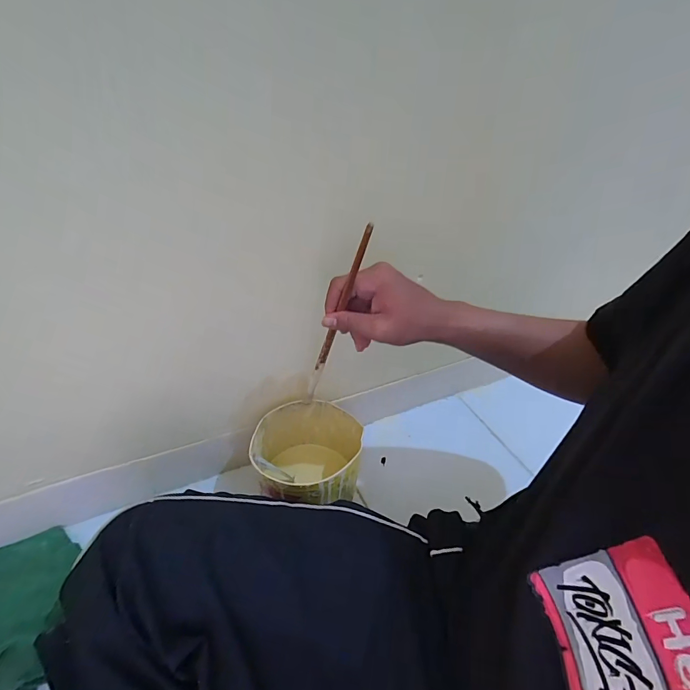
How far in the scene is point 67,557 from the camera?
1.728ft

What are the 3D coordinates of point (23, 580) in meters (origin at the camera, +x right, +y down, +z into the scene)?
(-0.415, 0.304, 0.494)

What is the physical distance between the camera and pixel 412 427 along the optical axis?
745 mm

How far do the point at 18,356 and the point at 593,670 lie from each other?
57.7 centimetres

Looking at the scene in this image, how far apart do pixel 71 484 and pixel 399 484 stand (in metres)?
0.493

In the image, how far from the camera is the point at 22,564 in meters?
0.515

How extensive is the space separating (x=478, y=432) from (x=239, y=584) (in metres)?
0.545

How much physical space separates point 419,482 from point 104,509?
503mm

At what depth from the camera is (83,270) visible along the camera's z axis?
0.428 meters

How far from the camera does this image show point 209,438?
23.19 inches

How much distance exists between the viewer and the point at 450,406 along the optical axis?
2.607 ft

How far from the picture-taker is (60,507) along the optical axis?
1.787 ft

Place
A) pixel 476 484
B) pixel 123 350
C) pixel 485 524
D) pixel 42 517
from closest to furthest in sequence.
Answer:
pixel 485 524
pixel 123 350
pixel 42 517
pixel 476 484

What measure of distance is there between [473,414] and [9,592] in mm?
766

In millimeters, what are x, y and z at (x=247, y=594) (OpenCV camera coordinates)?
(-86, 219, 337)

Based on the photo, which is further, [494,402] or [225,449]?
[494,402]

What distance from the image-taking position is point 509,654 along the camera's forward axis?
0.326m

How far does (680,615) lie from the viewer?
0.181m

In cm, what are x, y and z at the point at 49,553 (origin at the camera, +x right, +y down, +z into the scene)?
(-40.9, 28.8, 53.0)

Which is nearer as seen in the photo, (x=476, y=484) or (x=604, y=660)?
(x=604, y=660)

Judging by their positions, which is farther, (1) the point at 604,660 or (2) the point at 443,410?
(2) the point at 443,410

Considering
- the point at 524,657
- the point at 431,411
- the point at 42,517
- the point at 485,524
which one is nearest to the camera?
the point at 524,657

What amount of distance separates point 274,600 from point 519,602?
0.222m
